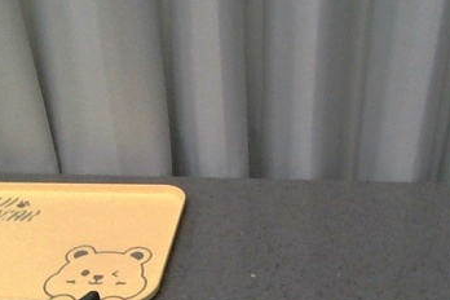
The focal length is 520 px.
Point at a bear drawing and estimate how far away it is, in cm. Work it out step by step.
Pixel: (110, 273)
Edges: (55, 273), (144, 275)
Span in pixels = √((144 − 55)² + (275 − 273)²) = 89 px
True span ≈ 9.7 cm
Depth = focal length × true span / span in pixels = 520 × 9.7 / 89 = 56.7 cm
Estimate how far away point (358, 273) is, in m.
0.548
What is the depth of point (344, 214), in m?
0.654
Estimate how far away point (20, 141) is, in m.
0.717
